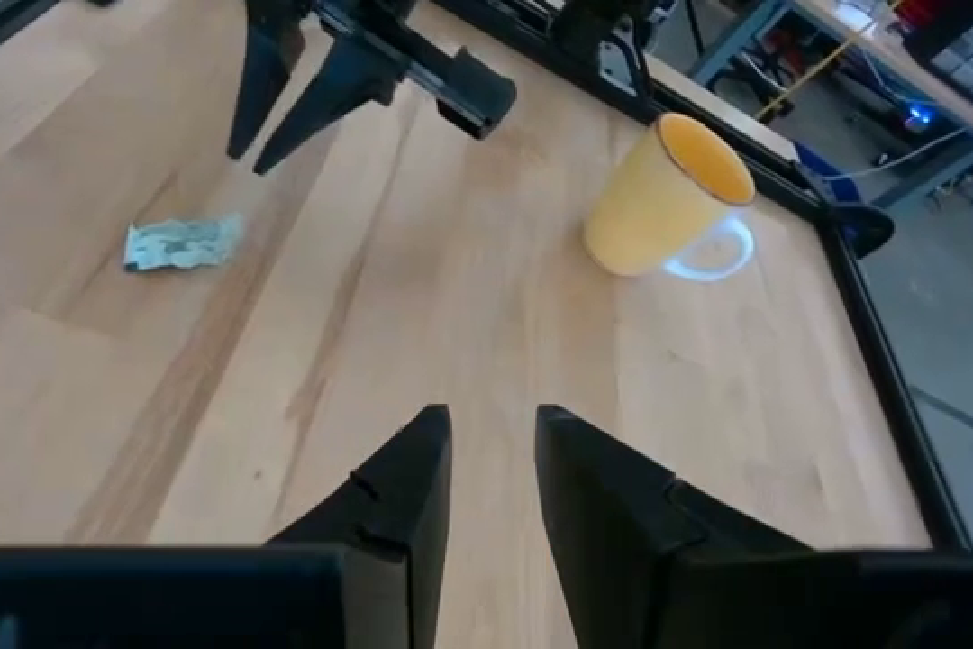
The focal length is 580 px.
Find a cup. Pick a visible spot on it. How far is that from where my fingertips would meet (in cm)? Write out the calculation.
Where the fingertips would meet: pixel (491, 428), depth ≈ 10.9 cm
Cup: pixel (676, 197), depth ≈ 38.5 cm
Forward = object depth - fingertip depth = 38.5 - 10.9 = 27.6 cm
Right of the fingertips ≈ 15.0 cm
Down from the fingertips ≈ -10.6 cm
Distance = √(forward² + right² + down²) = √(27.6² + 15.0² + (-10.6)²) = 33.2 cm
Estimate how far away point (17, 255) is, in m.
0.266
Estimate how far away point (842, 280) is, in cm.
63.0
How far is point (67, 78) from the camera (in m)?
0.331
